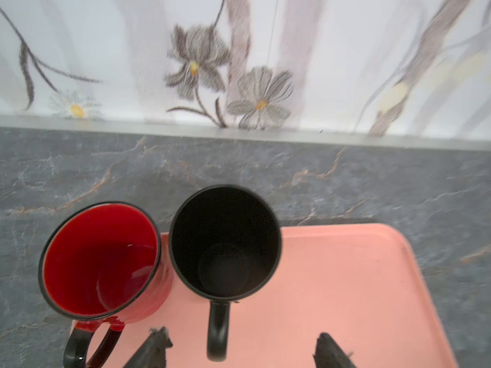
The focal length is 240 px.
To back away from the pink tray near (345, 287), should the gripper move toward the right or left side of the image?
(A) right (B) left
(B) left

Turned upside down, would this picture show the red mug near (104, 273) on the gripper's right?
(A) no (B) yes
(B) yes

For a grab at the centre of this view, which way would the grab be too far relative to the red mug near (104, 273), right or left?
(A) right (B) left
(A) right

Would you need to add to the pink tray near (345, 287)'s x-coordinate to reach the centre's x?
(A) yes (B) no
(B) no

